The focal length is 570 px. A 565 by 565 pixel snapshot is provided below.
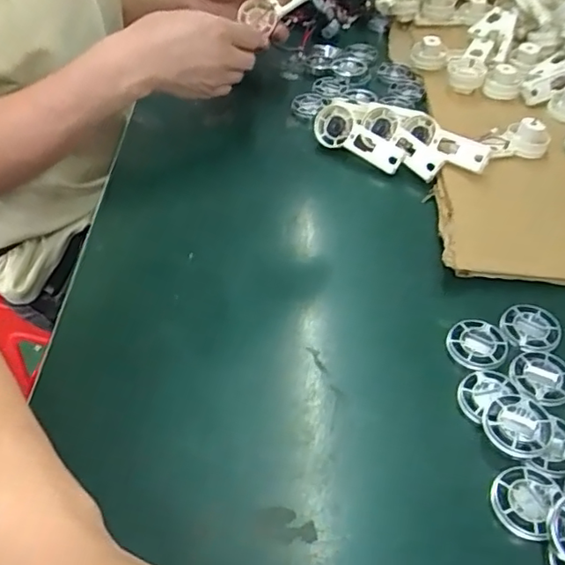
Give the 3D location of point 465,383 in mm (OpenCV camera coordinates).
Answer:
(116, 64, 364)

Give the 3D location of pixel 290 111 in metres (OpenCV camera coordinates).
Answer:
(0.009, -0.176, 0.589)

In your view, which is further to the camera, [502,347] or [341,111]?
[341,111]

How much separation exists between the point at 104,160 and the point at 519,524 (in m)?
0.524

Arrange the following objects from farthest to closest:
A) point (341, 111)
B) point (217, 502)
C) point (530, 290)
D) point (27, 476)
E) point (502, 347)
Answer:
point (341, 111)
point (530, 290)
point (502, 347)
point (217, 502)
point (27, 476)

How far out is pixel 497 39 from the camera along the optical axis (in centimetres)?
60.8

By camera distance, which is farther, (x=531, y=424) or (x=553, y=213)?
(x=553, y=213)

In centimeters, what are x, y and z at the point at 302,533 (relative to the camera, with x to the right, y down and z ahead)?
(1.1, 13.6, 31.0)

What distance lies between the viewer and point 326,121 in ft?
1.786

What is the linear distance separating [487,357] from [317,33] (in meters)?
0.487

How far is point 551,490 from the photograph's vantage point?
0.317m

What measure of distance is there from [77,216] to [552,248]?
1.558ft

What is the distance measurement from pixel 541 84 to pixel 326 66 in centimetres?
22.2

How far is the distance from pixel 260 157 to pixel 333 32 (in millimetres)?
240

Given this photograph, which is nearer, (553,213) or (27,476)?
(27,476)

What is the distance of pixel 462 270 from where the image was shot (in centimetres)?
42.2

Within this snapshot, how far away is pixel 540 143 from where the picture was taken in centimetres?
50.1

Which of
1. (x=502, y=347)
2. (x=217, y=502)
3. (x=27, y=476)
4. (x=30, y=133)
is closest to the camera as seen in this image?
(x=27, y=476)

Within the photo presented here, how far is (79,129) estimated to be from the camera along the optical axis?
0.498m

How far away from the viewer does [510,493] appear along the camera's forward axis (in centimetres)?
31.6

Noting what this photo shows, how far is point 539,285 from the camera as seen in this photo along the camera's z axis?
425mm

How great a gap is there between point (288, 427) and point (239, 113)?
373mm

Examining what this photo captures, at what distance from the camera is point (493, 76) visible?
56.9cm
